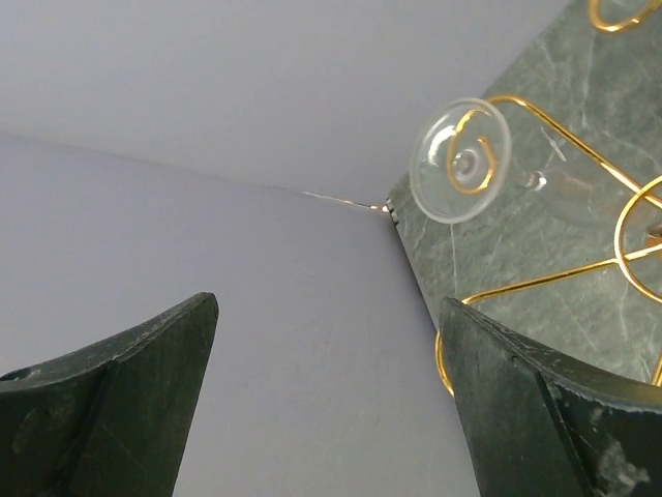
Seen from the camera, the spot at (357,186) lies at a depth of seventy-four centimetres.
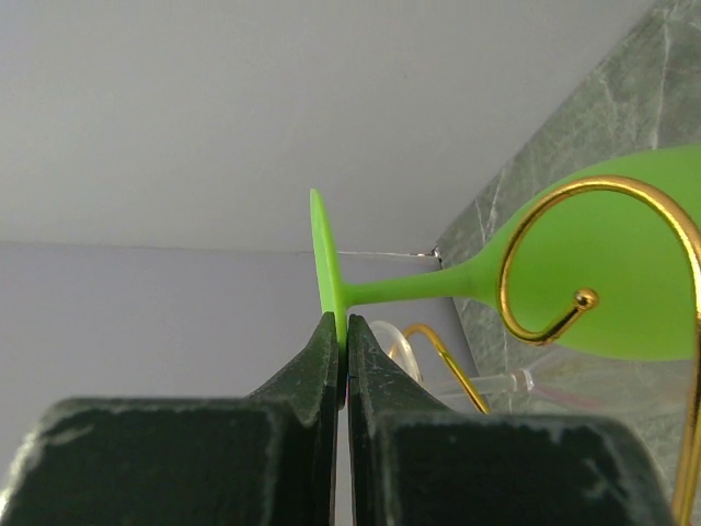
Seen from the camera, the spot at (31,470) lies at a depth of three centimetres.
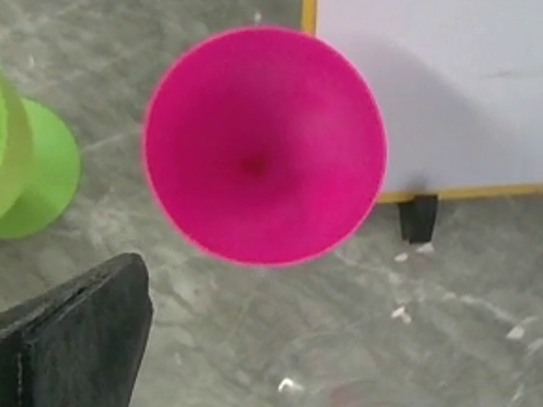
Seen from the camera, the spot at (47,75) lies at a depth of forty-one centimetres.
